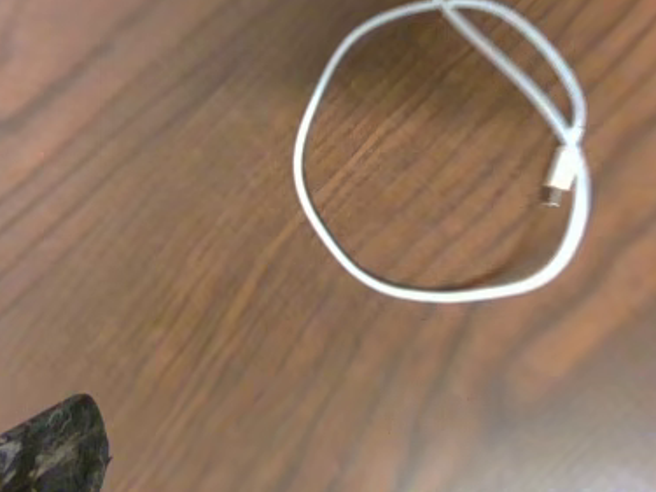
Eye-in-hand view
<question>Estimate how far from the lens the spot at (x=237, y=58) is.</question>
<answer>Looking through the camera, the spot at (x=237, y=58) is about 26.4 cm away.</answer>
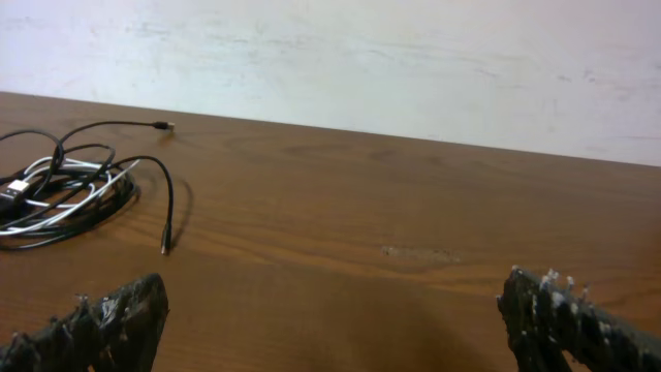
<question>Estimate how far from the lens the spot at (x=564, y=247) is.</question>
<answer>Looking through the camera, the spot at (x=564, y=247) is about 37.9 cm away.</answer>
